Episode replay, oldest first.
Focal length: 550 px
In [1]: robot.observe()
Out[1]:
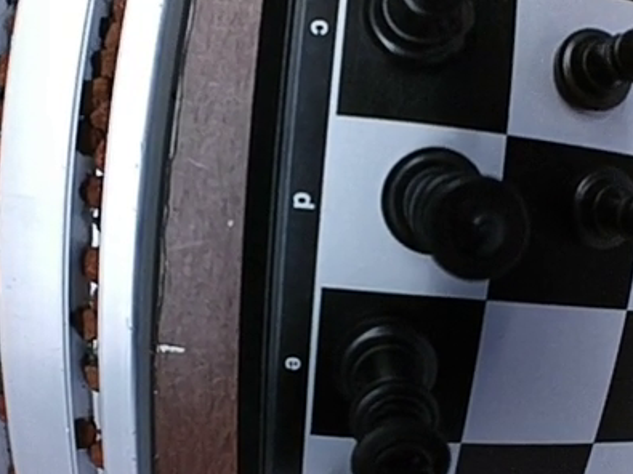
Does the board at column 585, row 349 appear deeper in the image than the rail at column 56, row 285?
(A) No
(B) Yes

A

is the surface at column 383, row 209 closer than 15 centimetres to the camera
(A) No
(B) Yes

B

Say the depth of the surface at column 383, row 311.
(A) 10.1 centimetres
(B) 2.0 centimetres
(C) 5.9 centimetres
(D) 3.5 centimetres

A

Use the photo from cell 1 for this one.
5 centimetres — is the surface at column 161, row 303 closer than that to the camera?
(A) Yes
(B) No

B

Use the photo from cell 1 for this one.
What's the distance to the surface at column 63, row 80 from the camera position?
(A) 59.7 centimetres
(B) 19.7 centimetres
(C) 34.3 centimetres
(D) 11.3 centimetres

D

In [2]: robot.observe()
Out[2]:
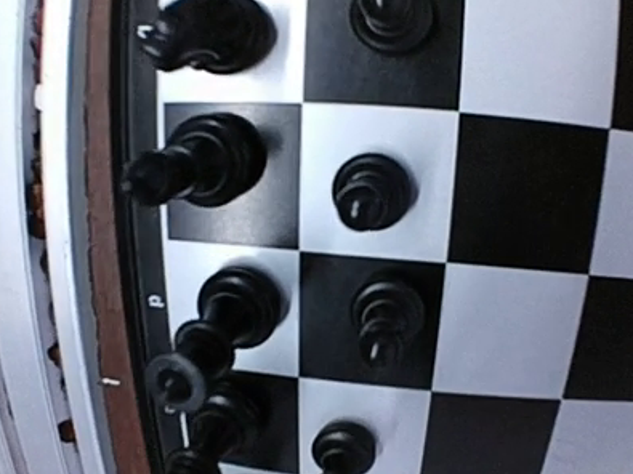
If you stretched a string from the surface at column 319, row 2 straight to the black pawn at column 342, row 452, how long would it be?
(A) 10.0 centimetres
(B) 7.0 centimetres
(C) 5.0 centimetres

A

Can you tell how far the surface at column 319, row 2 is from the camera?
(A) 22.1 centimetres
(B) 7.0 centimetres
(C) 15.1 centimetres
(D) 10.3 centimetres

D

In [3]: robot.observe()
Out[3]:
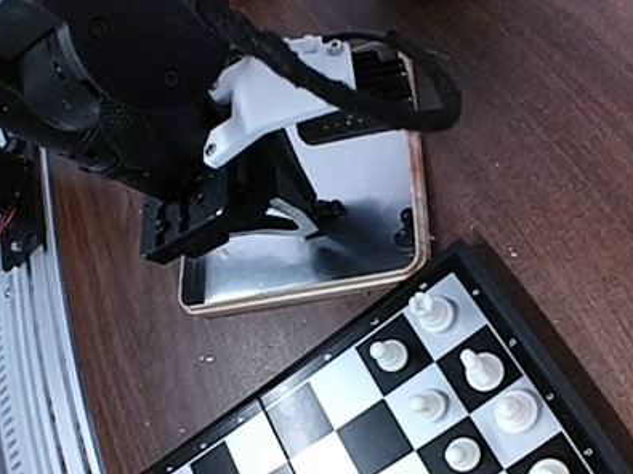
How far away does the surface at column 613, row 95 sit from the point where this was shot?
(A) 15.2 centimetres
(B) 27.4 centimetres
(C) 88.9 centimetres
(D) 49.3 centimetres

B

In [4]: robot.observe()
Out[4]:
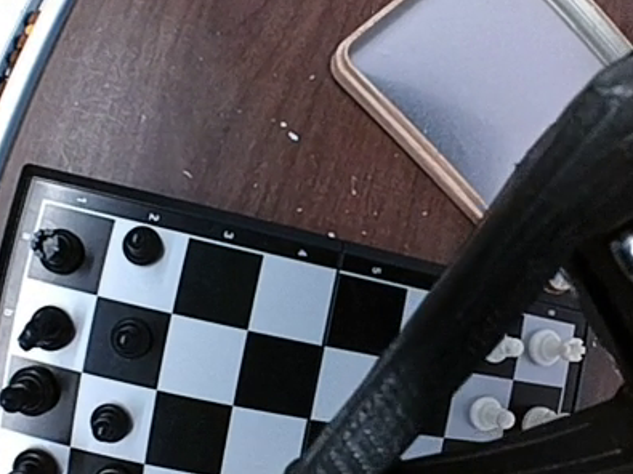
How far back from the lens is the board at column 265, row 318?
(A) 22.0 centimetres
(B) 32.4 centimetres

A

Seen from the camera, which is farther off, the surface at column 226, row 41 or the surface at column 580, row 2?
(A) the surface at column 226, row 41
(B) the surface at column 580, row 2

B

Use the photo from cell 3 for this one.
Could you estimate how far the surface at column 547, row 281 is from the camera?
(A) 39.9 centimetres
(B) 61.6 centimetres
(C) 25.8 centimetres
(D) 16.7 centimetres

C

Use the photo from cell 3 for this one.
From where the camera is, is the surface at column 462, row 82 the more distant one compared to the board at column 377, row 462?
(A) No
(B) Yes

B

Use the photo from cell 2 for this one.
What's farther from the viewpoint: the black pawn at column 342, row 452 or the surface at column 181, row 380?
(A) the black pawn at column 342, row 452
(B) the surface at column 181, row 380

A

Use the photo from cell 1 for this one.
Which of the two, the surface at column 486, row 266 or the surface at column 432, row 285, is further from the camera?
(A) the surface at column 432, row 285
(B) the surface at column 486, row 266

A

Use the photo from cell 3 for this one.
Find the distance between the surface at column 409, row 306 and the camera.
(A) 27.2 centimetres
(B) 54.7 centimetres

A

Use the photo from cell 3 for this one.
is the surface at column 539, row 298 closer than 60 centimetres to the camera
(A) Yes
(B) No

A

